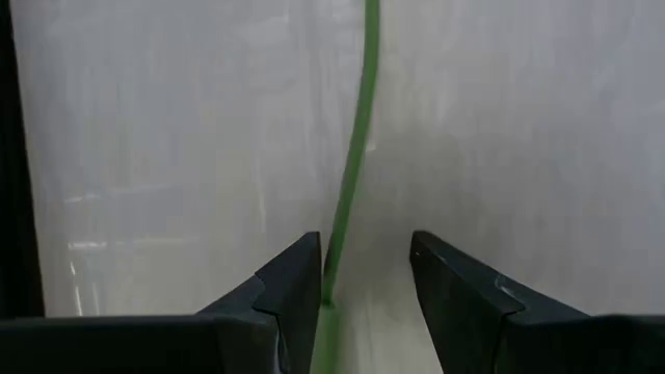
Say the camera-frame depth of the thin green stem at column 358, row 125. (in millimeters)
99
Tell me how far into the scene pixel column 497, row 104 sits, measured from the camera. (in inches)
3.6
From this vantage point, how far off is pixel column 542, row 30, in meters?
0.087
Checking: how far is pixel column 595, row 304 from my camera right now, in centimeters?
9.2
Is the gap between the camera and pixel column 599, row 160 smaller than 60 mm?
no
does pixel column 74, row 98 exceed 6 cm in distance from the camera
yes
